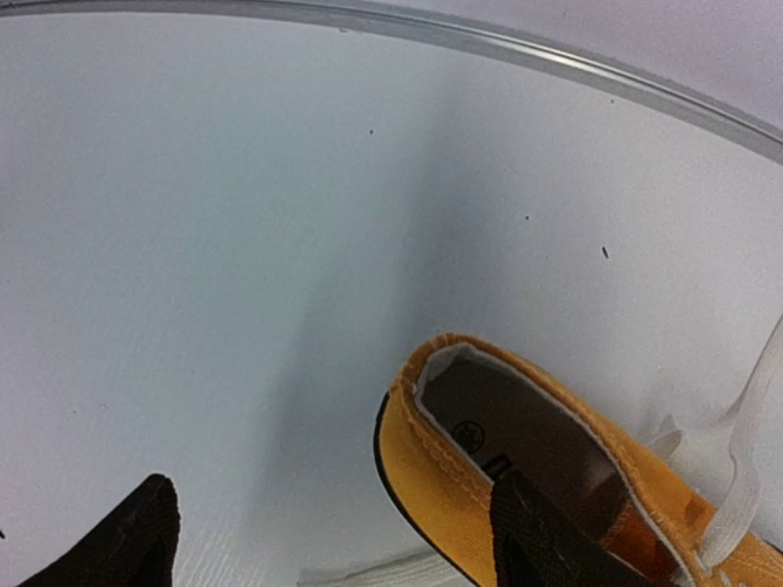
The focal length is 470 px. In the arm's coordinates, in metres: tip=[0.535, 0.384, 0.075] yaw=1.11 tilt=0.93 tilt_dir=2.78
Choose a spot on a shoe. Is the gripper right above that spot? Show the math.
Shoe: at (526, 487)
Going straight down, the gripper lands at: (366, 488)
Offset right in the picture ≈ 0.037 m
Offset up in the picture ≈ -0.001 m
Picture right, in the arm's axes = (cos(yaw), sin(yaw)) = (cos(1.11), sin(1.11)) = (0.445, 0.896)
Picture up, in the arm's axes = (-sin(yaw), cos(yaw)) = (-0.896, 0.445)
Move = offset right × picture right + offset up × picture up = 0.037 × (0.445, 0.896) + (-0.001) × (-0.896, 0.445) = (0.017, 0.033) m
New position = tip + move = (0.535, 0.384) + (0.017, 0.033) = (0.552, 0.417) m
Distance to move = √(0.017² + 0.033²) = 0.037 m
Lined up (within 0.02 m)? 0.037 ≥ 0.02, so no
